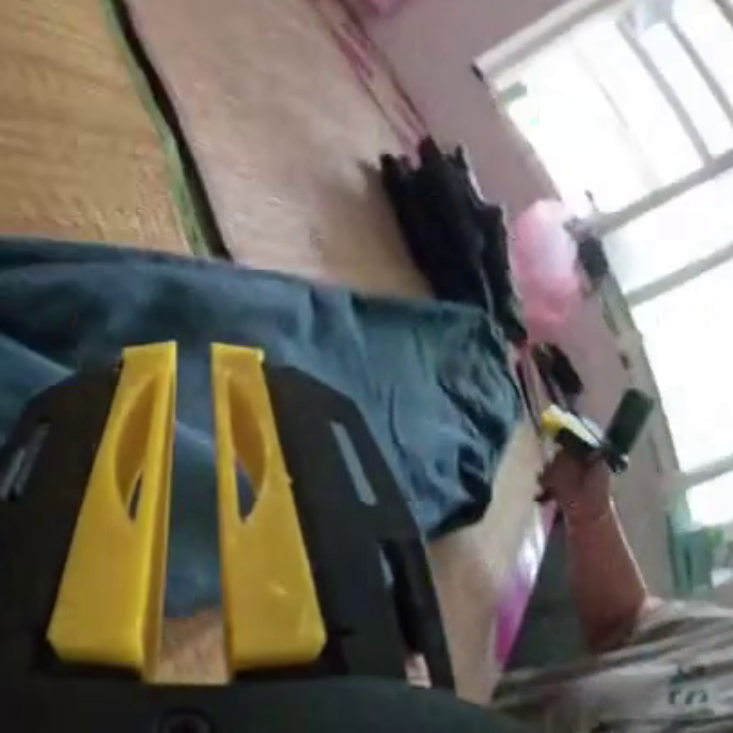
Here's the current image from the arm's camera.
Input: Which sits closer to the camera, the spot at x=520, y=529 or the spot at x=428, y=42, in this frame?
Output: spot at x=520, y=529
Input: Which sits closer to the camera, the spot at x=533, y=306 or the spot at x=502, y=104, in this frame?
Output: spot at x=533, y=306
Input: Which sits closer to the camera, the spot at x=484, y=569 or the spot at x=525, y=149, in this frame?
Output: spot at x=484, y=569
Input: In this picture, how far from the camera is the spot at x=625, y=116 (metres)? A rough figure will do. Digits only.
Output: 2.9
